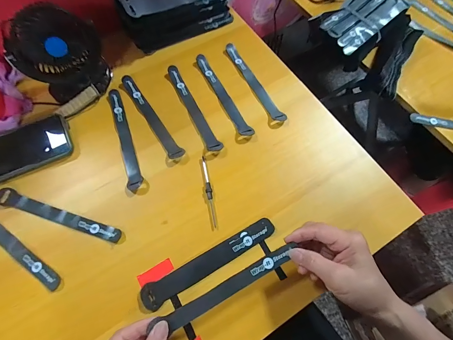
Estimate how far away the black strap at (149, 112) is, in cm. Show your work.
Opposite edges: (121, 78), (179, 157)
Actual size ≈ 16.8 cm
Size in the image = √((179 - 121)² + (157 - 78)²) = 98 px
Focal length ≈ 260 px
Distance from the camera = focal length · actual size / size in the image = 260 · 16.8 / 98 = 44.6 cm
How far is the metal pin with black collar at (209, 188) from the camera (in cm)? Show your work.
Opposite edges: (201, 158), (216, 228)
Actual size ≈ 10.8 cm
Size in the image = √((216 - 201)² + (228 - 158)²) = 72 px
Distance from the camera = focal length · actual size / size in the image = 260 · 10.8 / 72 = 39.0 cm
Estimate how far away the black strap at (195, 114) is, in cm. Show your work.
Opposite edges: (168, 67), (218, 151)
Actual size ≈ 17.0 cm
Size in the image = √((218 - 168)² + (151 - 67)²) = 98 px
Distance from the camera = focal length · actual size / size in the image = 260 · 17.0 / 98 = 45.1 cm
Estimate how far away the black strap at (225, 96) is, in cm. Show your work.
Opposite edges: (196, 57), (249, 136)
Actual size ≈ 16.9 cm
Size in the image = √((249 - 196)² + (136 - 57)²) = 95 px
Distance from the camera = focal length · actual size / size in the image = 260 · 16.9 / 95 = 46.3 cm
